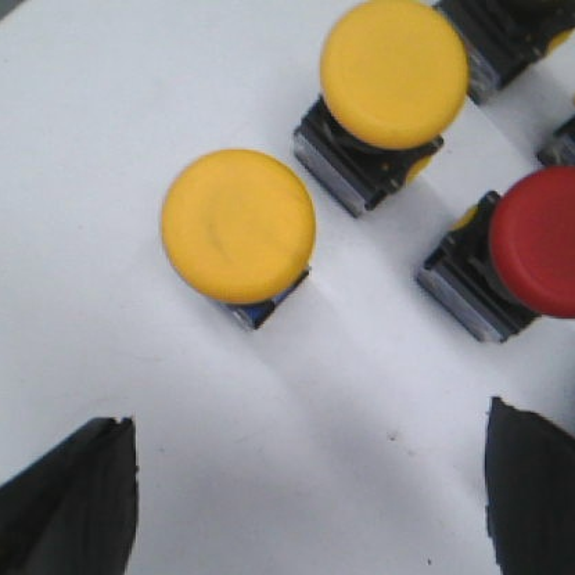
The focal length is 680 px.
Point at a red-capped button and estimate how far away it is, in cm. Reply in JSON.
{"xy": [565, 245], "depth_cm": 16.9}
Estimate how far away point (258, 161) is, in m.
0.167
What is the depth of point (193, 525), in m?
0.226
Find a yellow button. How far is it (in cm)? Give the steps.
Pixel: (394, 56)
Edges: (322, 74), (467, 74)
Apparent span = 467 - 322 = 145 px
Physical span ≈ 3.7 cm
Depth = focal length × physical span / apparent span = 680 × 3.7 / 145 = 17.4 cm
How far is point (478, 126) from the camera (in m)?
0.250
